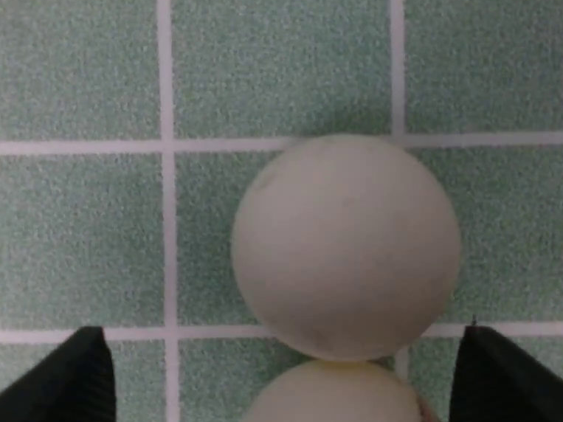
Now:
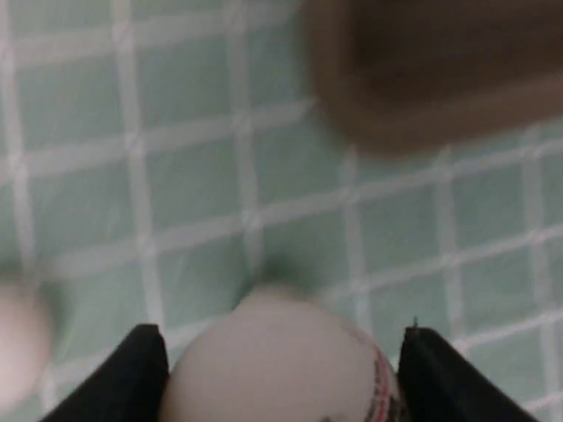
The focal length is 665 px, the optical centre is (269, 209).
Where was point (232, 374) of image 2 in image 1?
moved
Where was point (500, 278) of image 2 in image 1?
out of view
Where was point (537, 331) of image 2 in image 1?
out of view
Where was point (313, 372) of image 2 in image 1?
moved
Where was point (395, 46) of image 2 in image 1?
out of view
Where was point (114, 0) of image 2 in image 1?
out of view
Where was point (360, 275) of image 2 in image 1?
out of view
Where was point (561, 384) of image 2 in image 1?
out of view
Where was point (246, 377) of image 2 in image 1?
moved
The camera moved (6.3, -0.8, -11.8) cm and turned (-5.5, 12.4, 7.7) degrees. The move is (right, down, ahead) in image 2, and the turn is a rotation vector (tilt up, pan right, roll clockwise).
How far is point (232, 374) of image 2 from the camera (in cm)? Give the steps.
In image 1: it moved, so can't triangulate
Estimated depth: about 8.9 cm
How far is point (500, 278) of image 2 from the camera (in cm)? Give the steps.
In image 1: out of view, so can't triangulate
Estimated depth: about 29.9 cm
